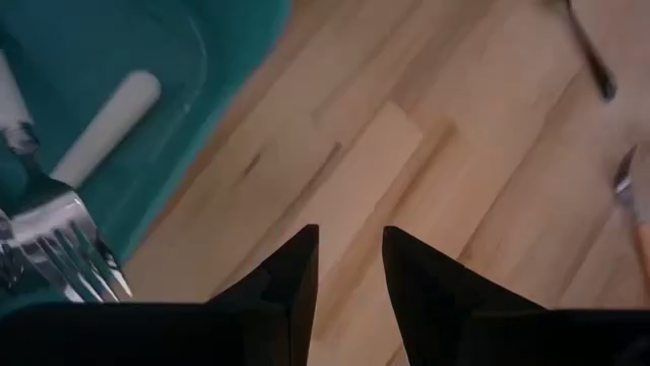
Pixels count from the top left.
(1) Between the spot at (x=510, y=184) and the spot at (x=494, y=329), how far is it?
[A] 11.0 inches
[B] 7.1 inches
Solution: A
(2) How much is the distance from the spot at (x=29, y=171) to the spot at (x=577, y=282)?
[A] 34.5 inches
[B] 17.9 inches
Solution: B
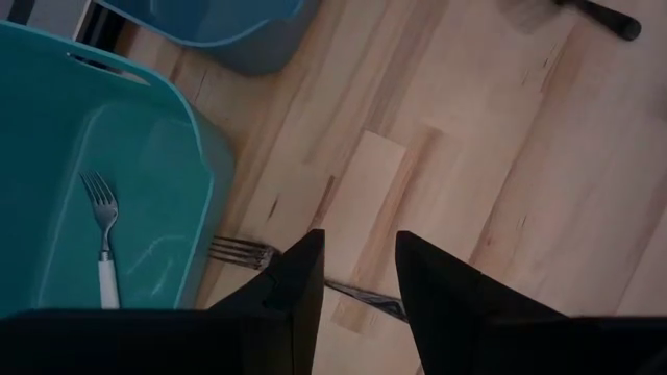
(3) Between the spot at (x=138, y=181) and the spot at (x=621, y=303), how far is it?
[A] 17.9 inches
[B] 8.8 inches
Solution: A
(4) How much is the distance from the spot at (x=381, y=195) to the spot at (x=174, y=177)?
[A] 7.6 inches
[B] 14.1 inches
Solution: A
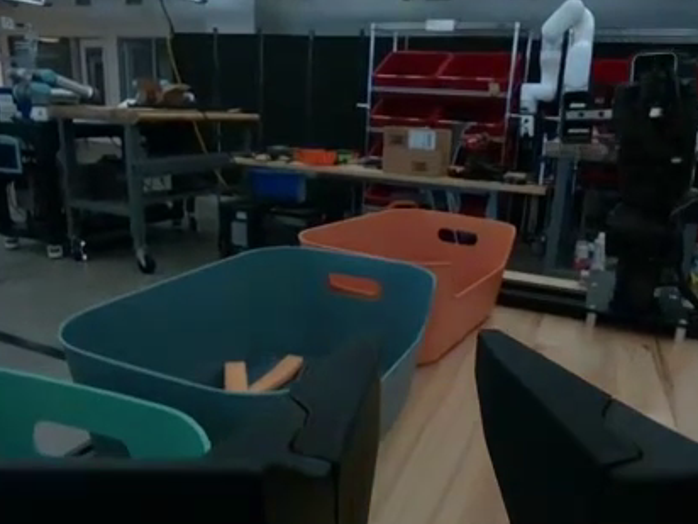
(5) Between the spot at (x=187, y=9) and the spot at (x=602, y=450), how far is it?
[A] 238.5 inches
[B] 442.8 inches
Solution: A
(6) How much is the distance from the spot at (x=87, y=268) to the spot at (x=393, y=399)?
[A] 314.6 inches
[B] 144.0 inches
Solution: B
